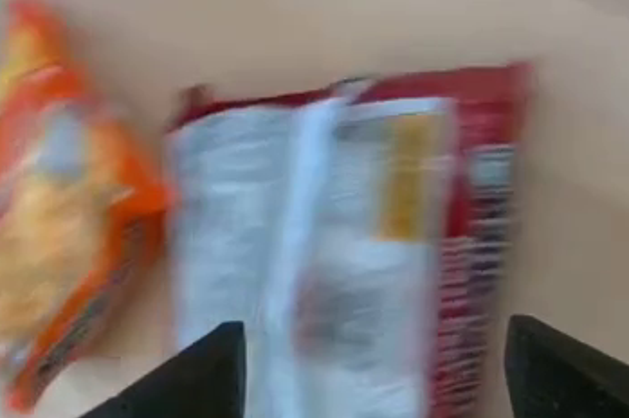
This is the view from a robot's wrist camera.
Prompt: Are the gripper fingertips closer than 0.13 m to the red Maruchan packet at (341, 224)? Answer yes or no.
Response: Yes

